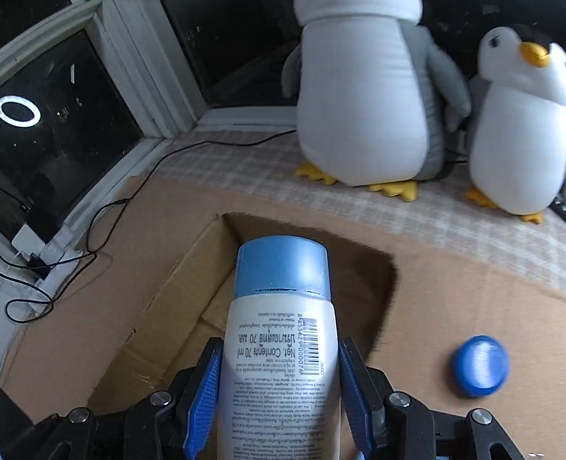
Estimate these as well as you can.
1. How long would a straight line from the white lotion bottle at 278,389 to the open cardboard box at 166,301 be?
170 millimetres
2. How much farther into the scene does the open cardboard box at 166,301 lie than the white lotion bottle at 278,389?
139 millimetres
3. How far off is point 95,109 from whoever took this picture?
451 millimetres
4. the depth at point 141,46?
420 millimetres
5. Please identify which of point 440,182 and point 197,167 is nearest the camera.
point 440,182
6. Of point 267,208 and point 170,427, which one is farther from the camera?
point 267,208
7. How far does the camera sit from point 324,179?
353 millimetres
